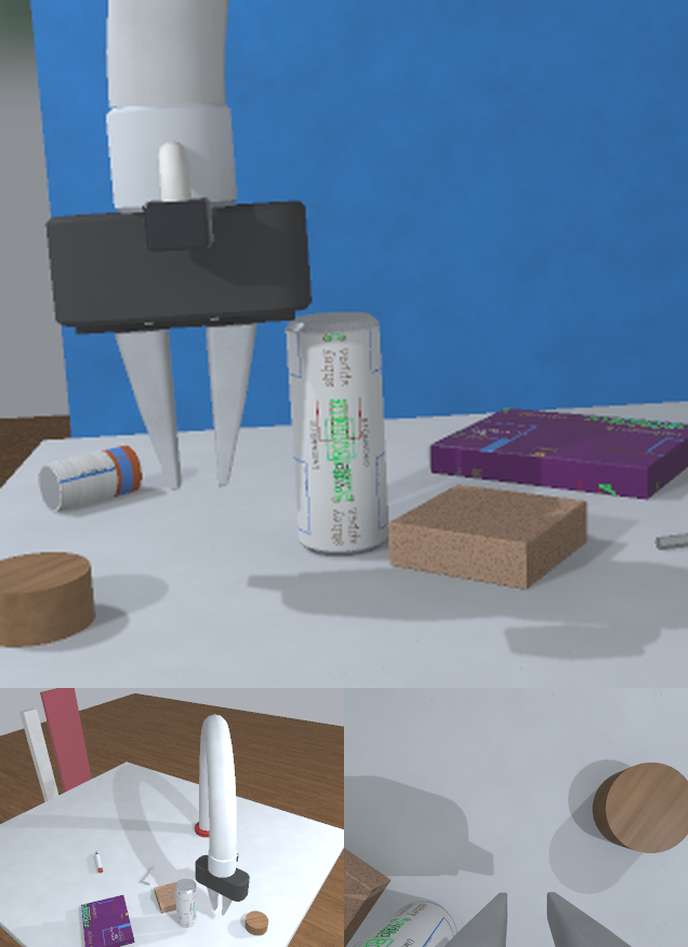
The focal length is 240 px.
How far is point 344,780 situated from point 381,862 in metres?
0.068

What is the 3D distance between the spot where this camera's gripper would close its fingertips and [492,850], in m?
0.061

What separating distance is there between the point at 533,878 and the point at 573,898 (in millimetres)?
34

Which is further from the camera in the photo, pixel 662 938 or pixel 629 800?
pixel 662 938

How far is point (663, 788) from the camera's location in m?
0.154

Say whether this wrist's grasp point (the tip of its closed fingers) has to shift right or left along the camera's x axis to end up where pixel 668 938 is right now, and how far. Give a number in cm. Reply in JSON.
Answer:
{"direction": "right", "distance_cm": 11.1}

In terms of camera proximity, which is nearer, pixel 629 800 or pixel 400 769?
pixel 629 800

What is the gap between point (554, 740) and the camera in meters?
0.181

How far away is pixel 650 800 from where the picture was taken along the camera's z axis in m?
0.155

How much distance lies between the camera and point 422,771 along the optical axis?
0.597ft

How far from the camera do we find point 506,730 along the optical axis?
181 mm

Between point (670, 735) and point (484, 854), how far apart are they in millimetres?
167

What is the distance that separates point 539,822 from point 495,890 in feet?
0.203

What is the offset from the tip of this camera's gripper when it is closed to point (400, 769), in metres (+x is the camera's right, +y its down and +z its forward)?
(-0.094, -0.084, 0.051)

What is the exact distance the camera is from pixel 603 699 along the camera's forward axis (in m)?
0.181

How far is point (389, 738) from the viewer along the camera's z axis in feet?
0.596

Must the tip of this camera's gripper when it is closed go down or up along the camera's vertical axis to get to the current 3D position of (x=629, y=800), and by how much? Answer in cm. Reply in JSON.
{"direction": "up", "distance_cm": 5.9}

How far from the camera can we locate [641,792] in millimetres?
154

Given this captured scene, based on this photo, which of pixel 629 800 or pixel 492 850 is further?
pixel 492 850

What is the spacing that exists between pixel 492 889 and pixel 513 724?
12.6 cm

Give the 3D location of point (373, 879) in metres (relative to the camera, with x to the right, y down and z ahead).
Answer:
(-0.101, 0.043, 0.169)

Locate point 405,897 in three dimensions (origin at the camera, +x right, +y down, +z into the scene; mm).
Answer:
(-85, 61, 183)

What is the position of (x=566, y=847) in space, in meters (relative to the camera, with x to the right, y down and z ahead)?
(0.038, 0.023, 0.182)

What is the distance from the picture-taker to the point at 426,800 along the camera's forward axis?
7.17 inches

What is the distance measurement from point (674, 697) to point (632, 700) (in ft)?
0.103
